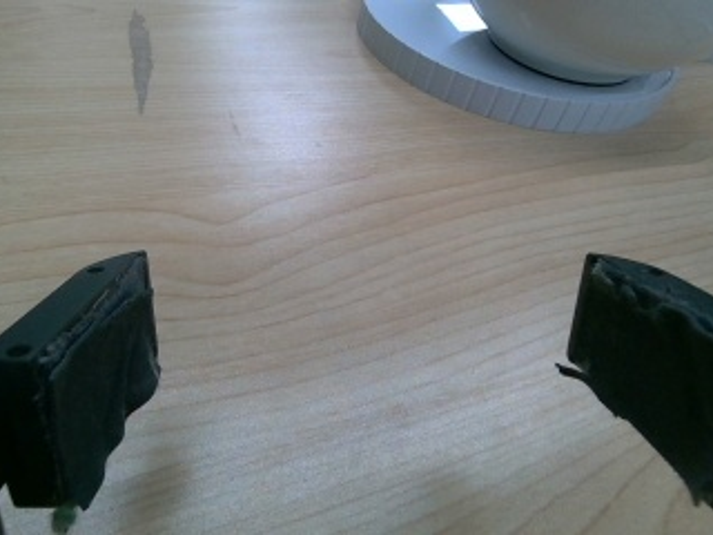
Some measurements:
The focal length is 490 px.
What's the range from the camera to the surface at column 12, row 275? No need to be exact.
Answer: About 13 centimeters.
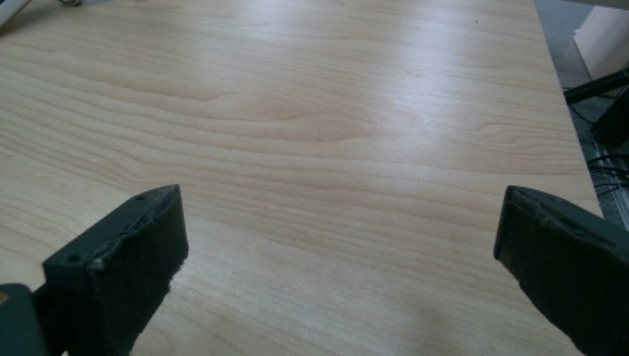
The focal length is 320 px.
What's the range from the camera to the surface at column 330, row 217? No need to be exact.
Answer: About 14 centimeters.
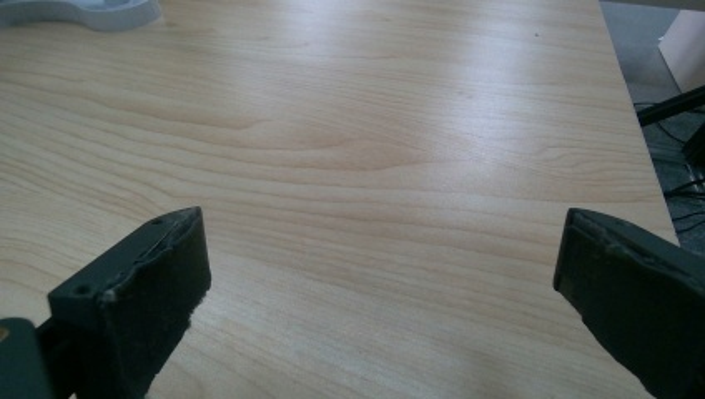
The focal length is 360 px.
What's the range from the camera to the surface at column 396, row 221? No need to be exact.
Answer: About 15 centimeters.
